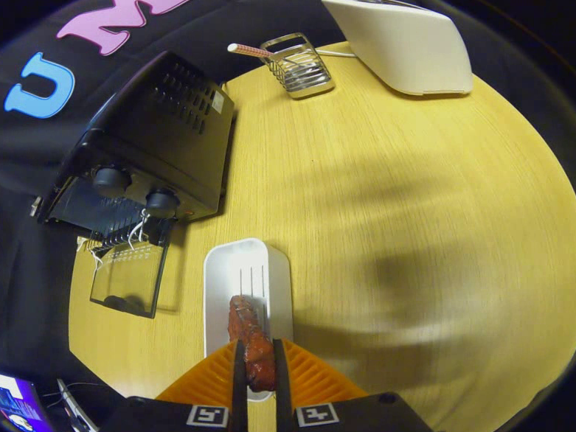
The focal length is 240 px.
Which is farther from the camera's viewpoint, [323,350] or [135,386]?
[135,386]

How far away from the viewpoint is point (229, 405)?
5.9 centimetres

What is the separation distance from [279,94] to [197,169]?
0.22 m

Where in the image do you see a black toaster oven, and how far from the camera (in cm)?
(155, 141), 20.4 cm

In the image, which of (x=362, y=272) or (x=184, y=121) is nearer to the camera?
(x=362, y=272)

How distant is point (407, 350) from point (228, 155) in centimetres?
35.4

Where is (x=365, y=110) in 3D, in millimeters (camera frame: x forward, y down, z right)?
(273, -157, 102)

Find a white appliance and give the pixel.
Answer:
(405,43)

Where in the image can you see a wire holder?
(299, 64)

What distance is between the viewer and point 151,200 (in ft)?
0.75

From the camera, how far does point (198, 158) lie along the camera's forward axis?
26.2cm

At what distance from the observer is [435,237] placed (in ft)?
0.61

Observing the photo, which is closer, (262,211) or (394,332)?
(394,332)

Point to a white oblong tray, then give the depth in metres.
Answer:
(246, 265), 0.226 metres

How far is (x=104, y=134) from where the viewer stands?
152 mm

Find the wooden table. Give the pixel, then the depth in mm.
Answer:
(405,228), 201 mm

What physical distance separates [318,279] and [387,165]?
0.15m

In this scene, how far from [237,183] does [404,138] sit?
0.717 ft

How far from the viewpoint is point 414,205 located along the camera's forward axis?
0.675ft

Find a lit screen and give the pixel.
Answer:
(15, 404)

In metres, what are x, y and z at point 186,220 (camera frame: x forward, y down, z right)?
(0.331, 0.005, -0.147)

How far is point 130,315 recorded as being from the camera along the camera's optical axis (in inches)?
12.50

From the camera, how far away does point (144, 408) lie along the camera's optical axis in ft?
0.14
